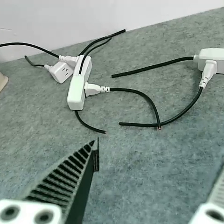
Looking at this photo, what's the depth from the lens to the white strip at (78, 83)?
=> approx. 31.6 centimetres
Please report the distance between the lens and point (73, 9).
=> approx. 40.8 centimetres
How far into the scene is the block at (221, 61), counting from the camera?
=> approx. 26.9 centimetres
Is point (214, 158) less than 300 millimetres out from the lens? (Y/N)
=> Y
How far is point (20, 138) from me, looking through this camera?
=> approx. 33.2 centimetres
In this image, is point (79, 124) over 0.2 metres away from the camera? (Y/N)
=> Y
